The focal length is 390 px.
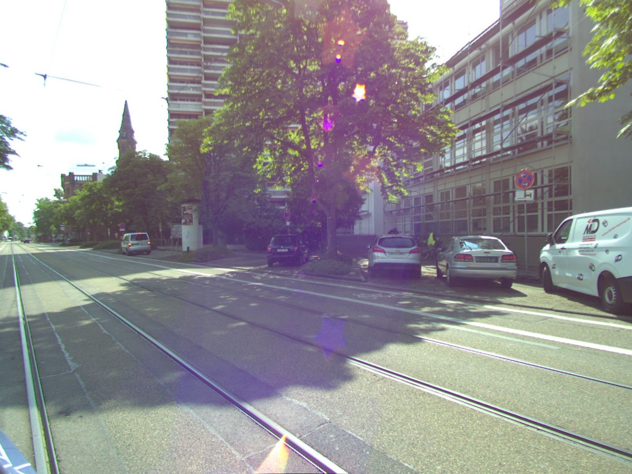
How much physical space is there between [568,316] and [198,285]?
8.86 meters

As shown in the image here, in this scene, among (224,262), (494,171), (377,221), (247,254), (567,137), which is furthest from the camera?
(377,221)

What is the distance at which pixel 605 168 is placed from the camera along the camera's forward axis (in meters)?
16.3

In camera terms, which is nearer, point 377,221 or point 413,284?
point 413,284

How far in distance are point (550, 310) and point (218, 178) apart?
931 inches

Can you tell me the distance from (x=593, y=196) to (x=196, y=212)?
2463cm

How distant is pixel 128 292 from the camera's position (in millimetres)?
10018

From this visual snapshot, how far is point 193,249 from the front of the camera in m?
30.0

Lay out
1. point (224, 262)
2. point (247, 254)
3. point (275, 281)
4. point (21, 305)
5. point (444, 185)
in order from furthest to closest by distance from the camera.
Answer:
point (247, 254) → point (444, 185) → point (224, 262) → point (275, 281) → point (21, 305)

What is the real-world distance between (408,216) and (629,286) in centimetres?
2769

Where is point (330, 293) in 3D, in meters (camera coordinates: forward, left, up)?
(9.80, -0.36, -1.36)

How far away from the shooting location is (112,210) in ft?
207

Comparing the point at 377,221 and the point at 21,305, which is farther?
the point at 377,221

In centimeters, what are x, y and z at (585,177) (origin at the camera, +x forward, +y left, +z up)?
(1609, -1075, 229)

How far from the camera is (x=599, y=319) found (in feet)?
22.7

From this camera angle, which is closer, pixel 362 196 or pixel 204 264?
pixel 204 264

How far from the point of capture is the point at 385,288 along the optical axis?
1123 cm

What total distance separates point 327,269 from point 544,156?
11296mm

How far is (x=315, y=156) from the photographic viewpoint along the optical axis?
2035cm

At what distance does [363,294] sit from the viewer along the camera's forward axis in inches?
382

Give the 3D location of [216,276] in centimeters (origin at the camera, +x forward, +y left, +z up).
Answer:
(1471, 376, -143)

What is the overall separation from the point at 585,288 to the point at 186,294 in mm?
8910

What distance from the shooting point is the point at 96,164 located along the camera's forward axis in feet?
132
